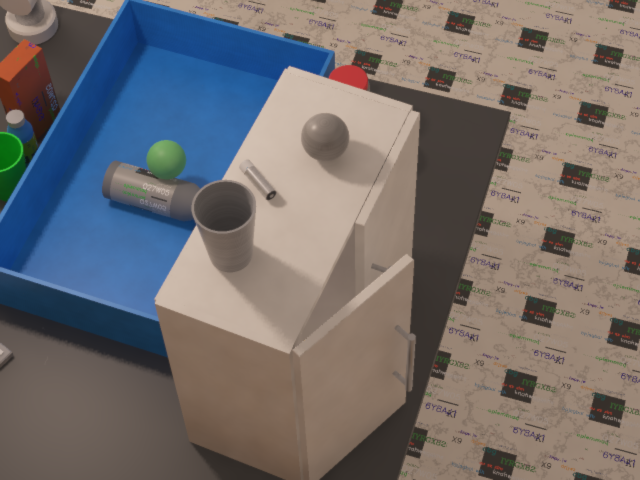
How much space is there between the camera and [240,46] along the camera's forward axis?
8.200ft

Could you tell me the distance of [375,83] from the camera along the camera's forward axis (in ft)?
8.328

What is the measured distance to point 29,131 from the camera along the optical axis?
7.833ft

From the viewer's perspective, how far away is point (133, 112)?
2.512 m

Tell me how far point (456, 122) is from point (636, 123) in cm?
117.1

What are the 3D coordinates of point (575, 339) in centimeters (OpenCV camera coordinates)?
(58.8, 22.9, 318.4)

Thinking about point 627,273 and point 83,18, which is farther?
point 627,273

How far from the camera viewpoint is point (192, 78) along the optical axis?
2.552 m

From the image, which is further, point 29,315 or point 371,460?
point 29,315

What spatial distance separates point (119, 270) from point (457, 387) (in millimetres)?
1063

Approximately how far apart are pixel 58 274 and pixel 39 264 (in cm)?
4.0

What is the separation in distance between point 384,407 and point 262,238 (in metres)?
0.420

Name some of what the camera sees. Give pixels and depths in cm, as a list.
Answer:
- ball [166,159]: 230.8 cm

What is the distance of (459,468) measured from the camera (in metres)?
3.020

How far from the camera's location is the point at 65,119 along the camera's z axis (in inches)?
93.82

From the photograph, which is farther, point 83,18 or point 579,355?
point 579,355

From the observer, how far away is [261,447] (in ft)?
6.750

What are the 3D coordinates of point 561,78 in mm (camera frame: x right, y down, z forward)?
(628, -420, 3596)
